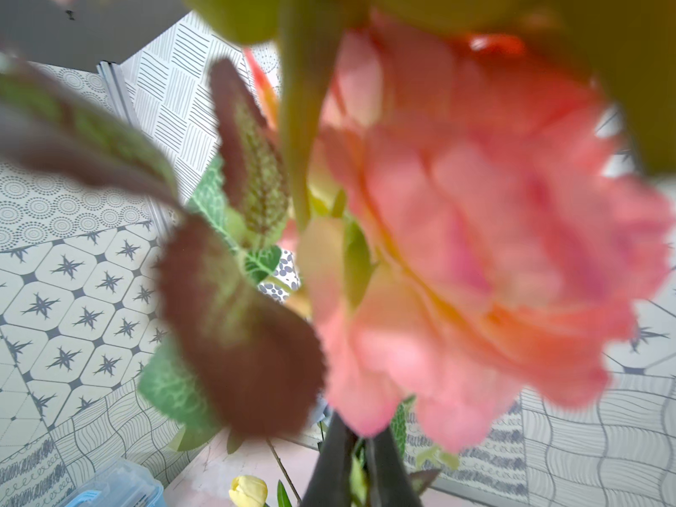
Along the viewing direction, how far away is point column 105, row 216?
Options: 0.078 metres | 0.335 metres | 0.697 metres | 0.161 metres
0.697 metres

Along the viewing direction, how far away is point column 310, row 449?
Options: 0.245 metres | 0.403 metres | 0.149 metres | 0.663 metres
0.663 metres

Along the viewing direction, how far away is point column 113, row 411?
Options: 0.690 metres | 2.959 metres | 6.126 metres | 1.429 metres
0.690 metres

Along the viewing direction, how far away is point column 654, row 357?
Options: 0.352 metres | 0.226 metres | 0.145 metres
0.352 metres

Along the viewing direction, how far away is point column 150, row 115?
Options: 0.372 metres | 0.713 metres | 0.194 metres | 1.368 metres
0.713 metres

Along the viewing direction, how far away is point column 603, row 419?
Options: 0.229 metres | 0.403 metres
0.403 metres

